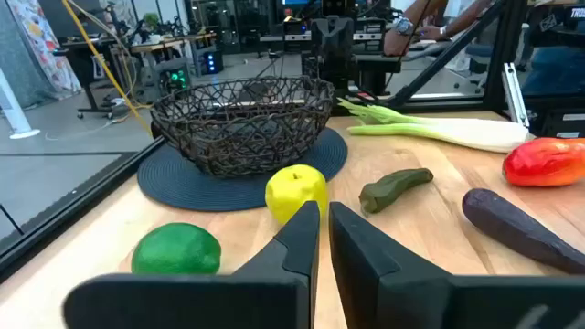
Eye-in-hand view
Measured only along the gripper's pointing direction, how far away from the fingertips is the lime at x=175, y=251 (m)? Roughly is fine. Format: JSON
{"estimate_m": 0.11}
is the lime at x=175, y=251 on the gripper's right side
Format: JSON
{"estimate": false}
